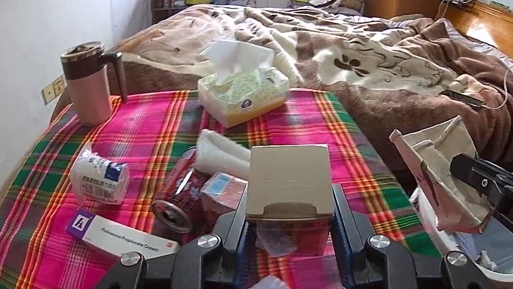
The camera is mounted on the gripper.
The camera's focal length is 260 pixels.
* **width of the tissue pack at <242, 96> in scene:** 0.078 m
* **longest extent of the tissue pack at <242, 96>:** 0.148 m
* **farthest of the small box at <289, 195> and the tissue pack at <242, 96>:** the tissue pack
